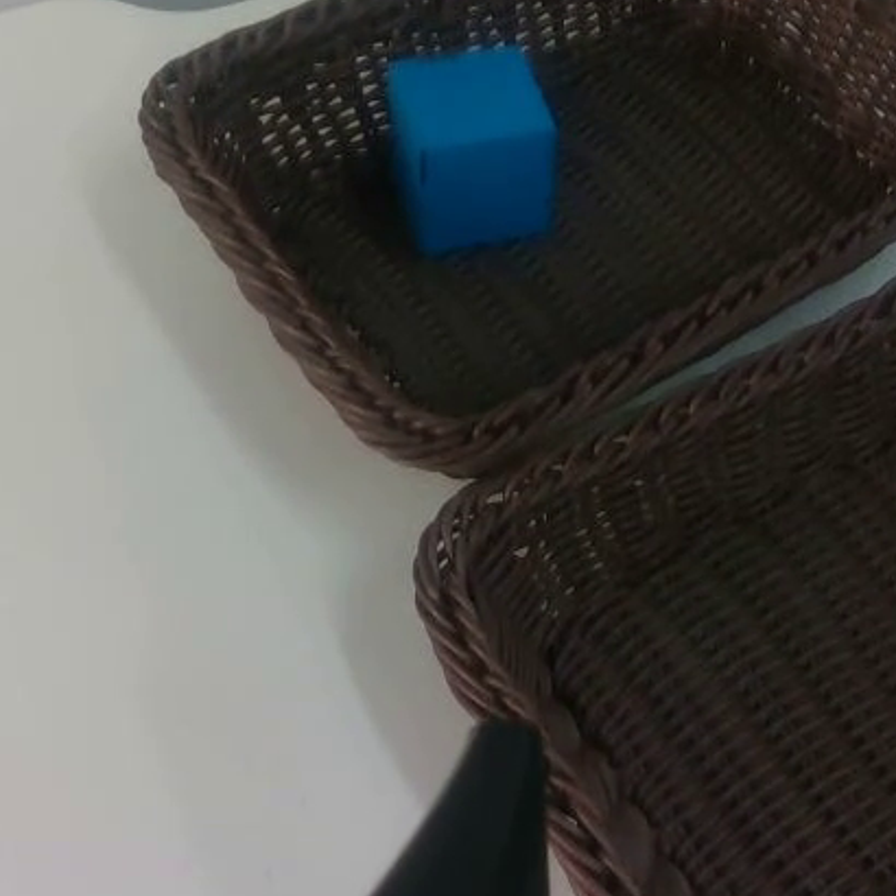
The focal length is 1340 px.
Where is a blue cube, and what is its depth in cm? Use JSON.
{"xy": [473, 147], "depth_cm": 46.2}
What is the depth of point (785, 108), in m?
0.56
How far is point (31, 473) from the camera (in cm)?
46.0
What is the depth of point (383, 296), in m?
0.49
